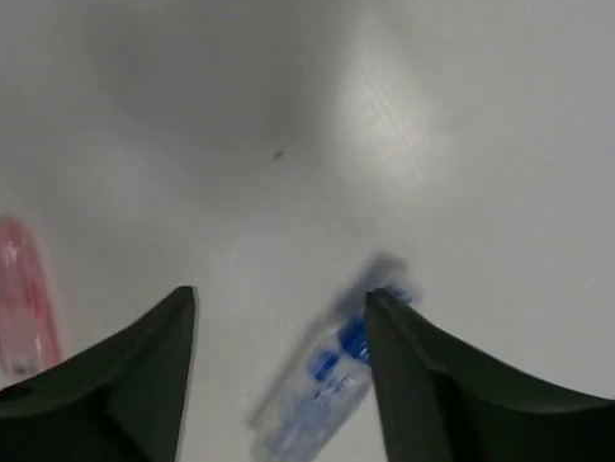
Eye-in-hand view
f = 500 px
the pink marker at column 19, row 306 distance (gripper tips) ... 0.141m
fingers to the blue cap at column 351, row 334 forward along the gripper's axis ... 0.028m
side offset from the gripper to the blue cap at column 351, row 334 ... right by 0.031m
